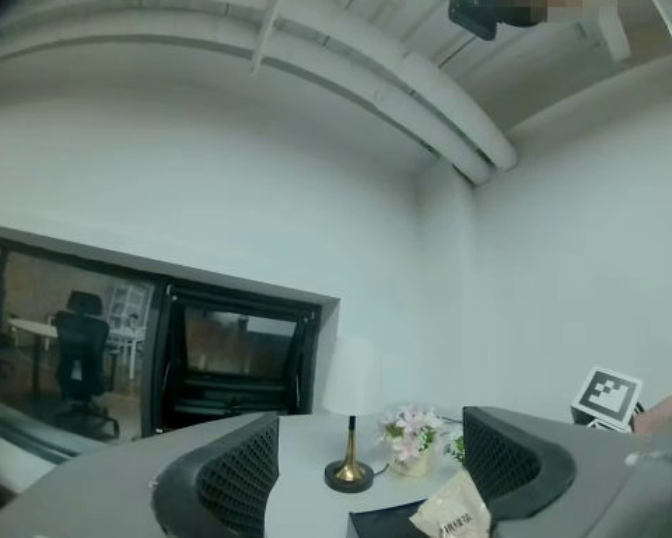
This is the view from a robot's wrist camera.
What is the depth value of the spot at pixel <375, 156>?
1.58 m
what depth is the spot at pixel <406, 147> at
1.49 m
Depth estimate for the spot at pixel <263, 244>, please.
1.05 m
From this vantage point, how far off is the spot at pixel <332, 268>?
1.17 m
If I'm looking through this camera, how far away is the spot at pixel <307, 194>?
1.23 m
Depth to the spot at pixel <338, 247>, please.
1.22 m
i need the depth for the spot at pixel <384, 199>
1.48 m
